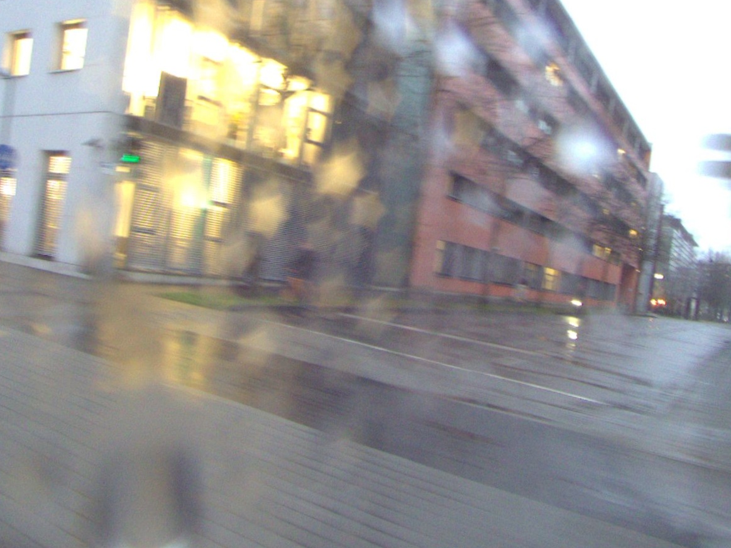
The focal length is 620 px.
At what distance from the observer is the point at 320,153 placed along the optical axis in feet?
77.4

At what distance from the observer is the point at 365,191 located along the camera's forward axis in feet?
85.3

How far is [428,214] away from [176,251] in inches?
631

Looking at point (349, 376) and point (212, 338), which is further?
point (212, 338)

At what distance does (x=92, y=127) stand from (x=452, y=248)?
22356 mm

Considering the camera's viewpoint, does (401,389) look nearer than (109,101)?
Yes

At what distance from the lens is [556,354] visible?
47.5 feet

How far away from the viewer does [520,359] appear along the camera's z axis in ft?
40.9

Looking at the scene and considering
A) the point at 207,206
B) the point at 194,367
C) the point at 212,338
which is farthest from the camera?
the point at 207,206

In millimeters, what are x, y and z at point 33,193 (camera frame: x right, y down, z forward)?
(-9438, -2191, 17245)

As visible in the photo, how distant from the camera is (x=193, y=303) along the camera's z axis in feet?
44.4

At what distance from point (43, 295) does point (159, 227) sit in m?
5.79

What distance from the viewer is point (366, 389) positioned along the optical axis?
24.6ft

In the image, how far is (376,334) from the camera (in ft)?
42.4

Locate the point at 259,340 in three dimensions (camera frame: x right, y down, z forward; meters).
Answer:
(-1.74, 1.04, 10.05)

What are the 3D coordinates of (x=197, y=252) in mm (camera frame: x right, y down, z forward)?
(-5114, -638, 18604)

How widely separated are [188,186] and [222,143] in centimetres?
183

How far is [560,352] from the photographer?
1475cm

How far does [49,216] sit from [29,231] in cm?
68

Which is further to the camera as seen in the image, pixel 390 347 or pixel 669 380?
pixel 669 380

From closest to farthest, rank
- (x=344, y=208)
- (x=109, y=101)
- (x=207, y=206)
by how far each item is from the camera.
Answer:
(x=109, y=101)
(x=207, y=206)
(x=344, y=208)

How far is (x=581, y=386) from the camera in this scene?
1023 cm

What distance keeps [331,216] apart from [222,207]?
602 cm
